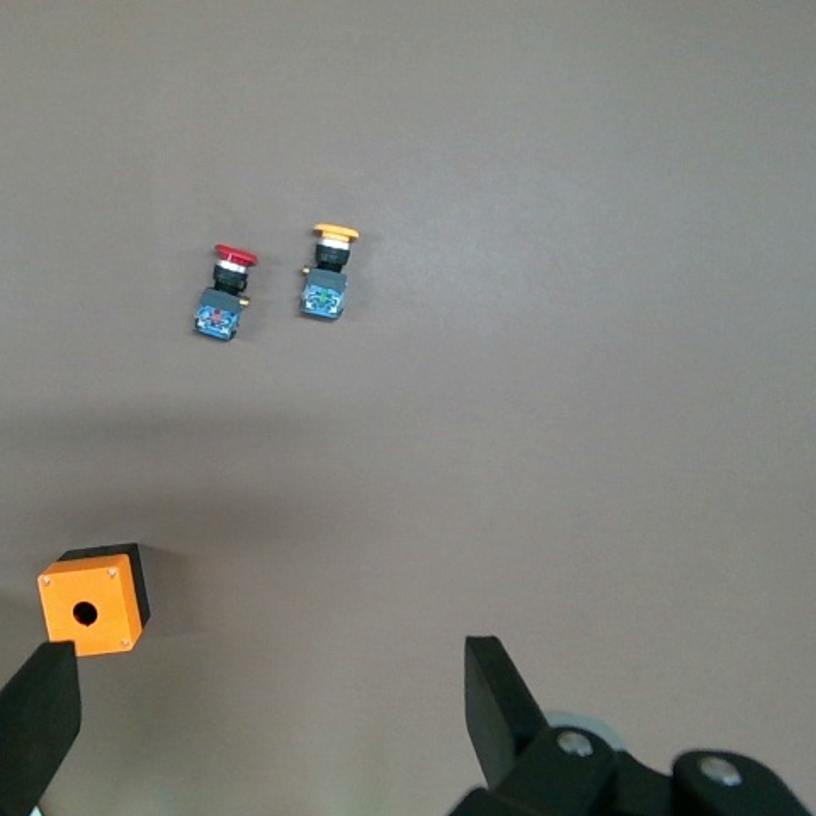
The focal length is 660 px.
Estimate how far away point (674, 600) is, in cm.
62.7
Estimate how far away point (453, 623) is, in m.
0.63
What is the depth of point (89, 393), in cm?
60.3
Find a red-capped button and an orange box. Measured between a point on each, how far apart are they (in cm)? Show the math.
Red-capped button: pixel (230, 254), depth ≈ 55.7 cm
Orange box: pixel (94, 595), depth ≈ 56.7 cm
Gap across the image ≈ 31.6 cm
Depth gap = 56.7 - 55.7 = 1.0 cm
Distance = sqrt(gap across the image^2 + depth gap^2) = sqrt(31.6^2 + 1.0^2) = 31.6 cm
